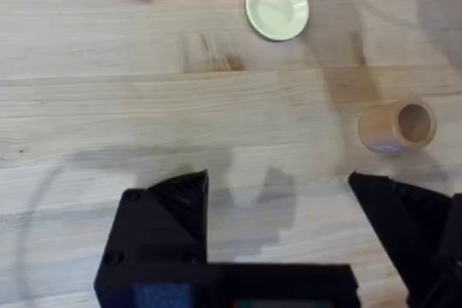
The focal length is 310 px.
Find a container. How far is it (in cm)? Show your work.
Pixel: (396, 127)
Endpoints: (391, 101), (402, 152)
Span in pixels = sqrt((402 - 391)^2 + (152 - 101)^2) = 52 px
Actual span: about 6.0 cm
Distance from the camera = focal length * actual span / span in pixels = 310 * 6.0 / 52 = 35.8 cm
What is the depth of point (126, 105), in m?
0.345
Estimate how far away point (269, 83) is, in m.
0.379
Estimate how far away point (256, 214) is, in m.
0.370
